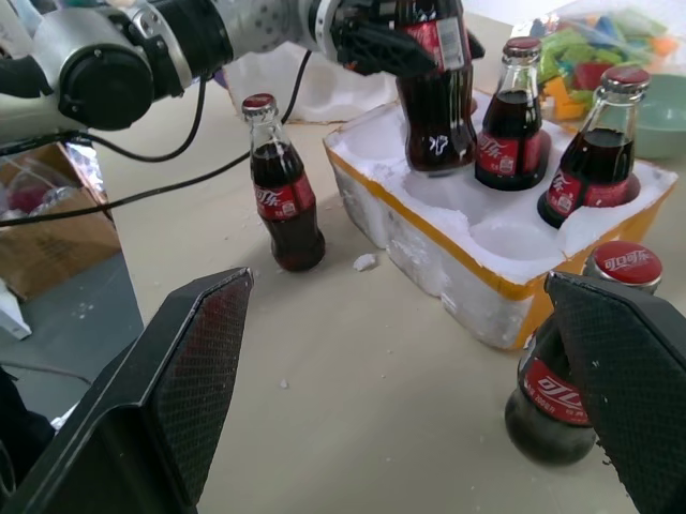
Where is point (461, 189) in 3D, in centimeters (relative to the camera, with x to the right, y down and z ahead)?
(11.0, -6.0, 37.4)

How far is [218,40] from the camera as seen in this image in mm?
316

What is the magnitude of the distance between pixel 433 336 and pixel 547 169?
6.90 inches

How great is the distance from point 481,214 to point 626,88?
0.132 m

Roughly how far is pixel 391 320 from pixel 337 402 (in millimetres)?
89

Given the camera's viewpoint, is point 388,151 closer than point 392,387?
No

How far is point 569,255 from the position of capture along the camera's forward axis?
0.897 feet

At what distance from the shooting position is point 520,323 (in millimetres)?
299

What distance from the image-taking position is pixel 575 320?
3.54 inches

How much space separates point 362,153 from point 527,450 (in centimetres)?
28.7

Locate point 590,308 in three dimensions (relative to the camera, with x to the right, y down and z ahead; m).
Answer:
(0.051, 0.011, 0.084)

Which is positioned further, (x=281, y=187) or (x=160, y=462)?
(x=281, y=187)

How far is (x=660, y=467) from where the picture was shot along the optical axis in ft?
0.210

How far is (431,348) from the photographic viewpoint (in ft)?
1.173

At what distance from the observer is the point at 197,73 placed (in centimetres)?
32.3

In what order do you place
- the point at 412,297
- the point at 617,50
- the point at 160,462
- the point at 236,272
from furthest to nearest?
the point at 617,50, the point at 412,297, the point at 236,272, the point at 160,462

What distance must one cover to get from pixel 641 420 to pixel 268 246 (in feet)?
1.394

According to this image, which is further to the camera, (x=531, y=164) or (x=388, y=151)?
(x=388, y=151)

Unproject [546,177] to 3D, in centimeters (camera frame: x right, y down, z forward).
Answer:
(18.0, -6.8, 36.1)

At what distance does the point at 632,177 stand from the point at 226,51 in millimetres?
324

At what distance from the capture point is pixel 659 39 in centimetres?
56.4

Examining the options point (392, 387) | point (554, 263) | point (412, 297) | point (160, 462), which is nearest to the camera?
point (160, 462)

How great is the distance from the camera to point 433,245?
32.3 cm
